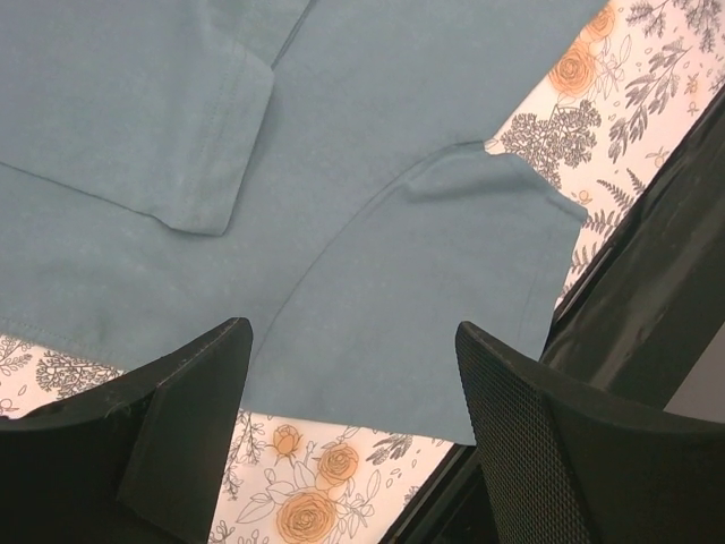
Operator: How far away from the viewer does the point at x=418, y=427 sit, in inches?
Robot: 11.9 inches.
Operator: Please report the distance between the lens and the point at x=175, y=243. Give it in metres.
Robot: 0.254 metres.
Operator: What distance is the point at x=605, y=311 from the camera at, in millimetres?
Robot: 335 millimetres.
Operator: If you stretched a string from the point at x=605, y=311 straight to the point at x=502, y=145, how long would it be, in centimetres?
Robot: 15.0 centimetres.
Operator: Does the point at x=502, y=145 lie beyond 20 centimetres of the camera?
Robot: Yes.
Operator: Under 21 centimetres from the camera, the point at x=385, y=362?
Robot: No.
